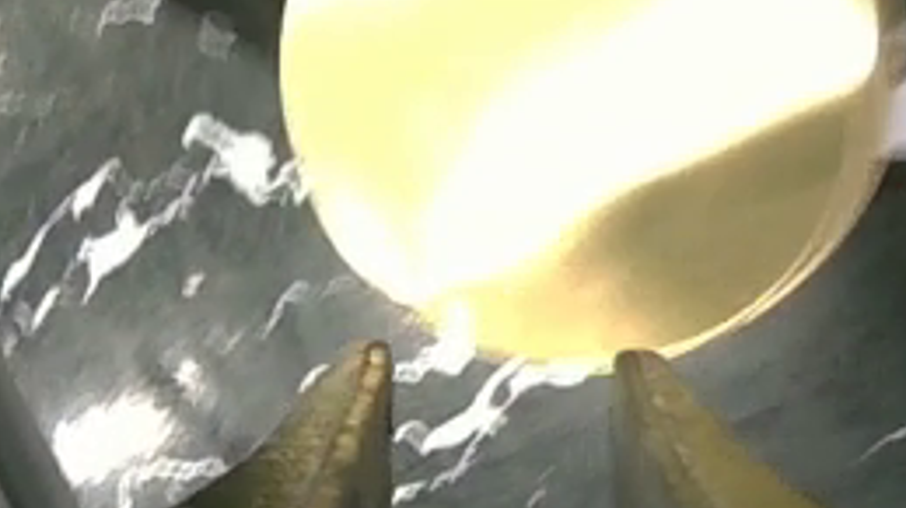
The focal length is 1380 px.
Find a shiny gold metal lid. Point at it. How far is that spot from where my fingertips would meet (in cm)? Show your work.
Where the fingertips would meet: pixel (501, 376), depth ≈ 14.9 cm
Shiny gold metal lid: pixel (592, 61), depth ≈ 18.0 cm
Ahead = object depth − fingertip depth = 18.0 − 14.9 = 3.1 cm
Right of the fingertips ≈ 1.2 cm
Down from the fingertips ≈ -3.7 cm
Straight-line distance = √(ahead² + right² + down²) = √(3.1² + 1.2² + (-3.7)²) = 5.0 cm
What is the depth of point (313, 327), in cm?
28.1
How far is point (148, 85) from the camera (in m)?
0.285
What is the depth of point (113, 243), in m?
0.295
